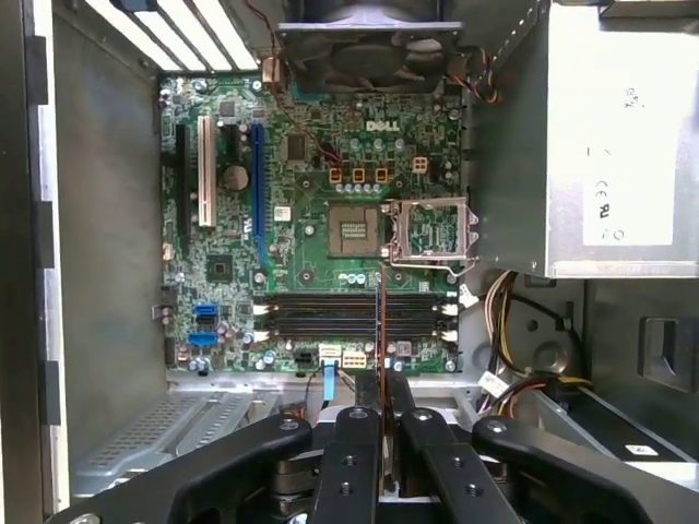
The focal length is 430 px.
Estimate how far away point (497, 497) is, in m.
0.076
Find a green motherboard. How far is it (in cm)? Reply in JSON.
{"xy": [295, 231], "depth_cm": 35.1}
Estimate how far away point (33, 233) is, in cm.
19.8
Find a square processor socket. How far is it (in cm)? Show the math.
Position in the image: (353, 224)
Edges: (353, 205), (353, 257)
Span in pixels = 257 - 205 = 52 px
Actual span: about 4.1 cm
Depth = focal length * actual span / span in pixels = 430 * 4.1 / 52 = 33.9 cm
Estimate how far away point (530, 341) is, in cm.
36.2
